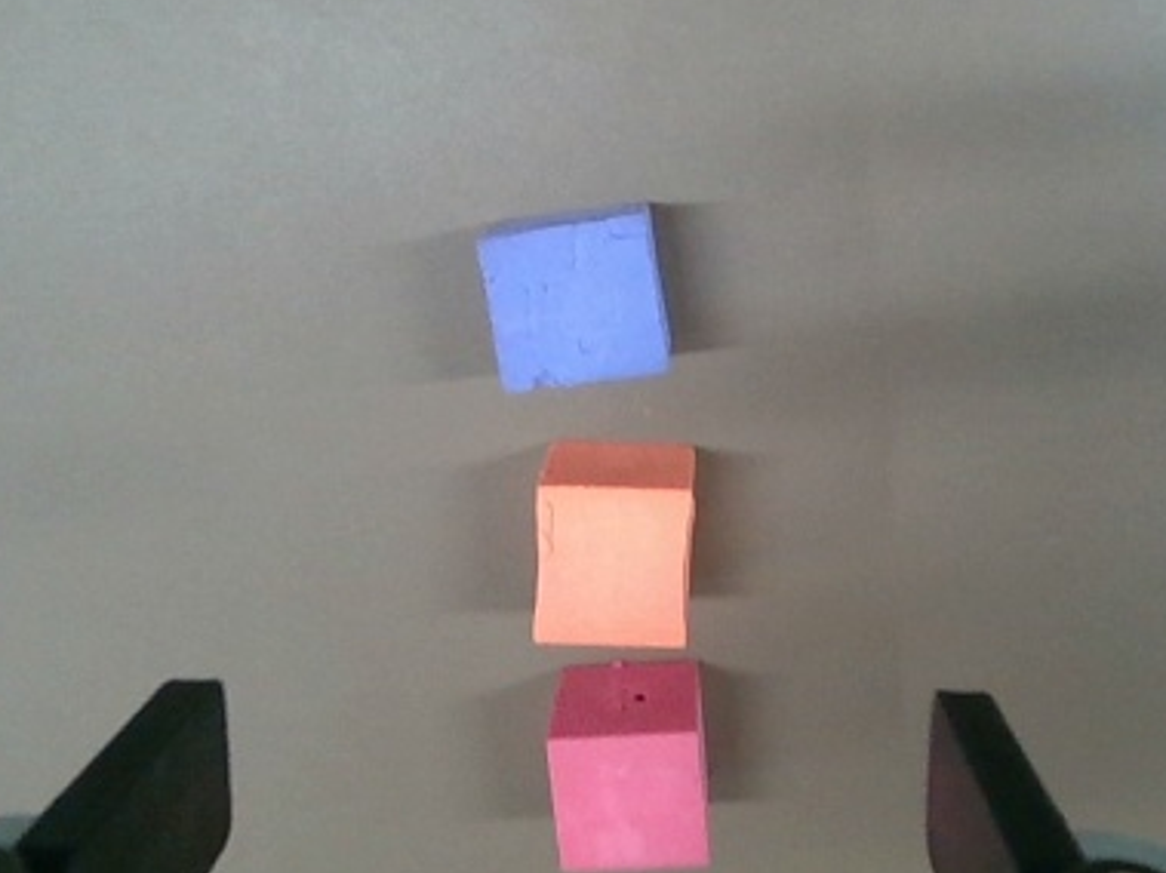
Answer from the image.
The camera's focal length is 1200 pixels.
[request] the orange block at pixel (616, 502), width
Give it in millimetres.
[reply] About 57mm, judging by the image.
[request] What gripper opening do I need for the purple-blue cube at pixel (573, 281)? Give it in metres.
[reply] Something like 0.062m.
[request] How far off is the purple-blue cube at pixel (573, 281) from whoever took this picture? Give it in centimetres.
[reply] Around 43.2cm.
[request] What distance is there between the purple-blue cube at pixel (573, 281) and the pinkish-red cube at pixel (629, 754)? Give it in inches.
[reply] 7.4in or so.
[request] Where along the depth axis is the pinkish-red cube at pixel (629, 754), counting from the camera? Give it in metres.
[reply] The depth is 0.467m.
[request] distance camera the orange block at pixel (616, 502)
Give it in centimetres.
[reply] Roughly 44.8cm from the viewpoint.
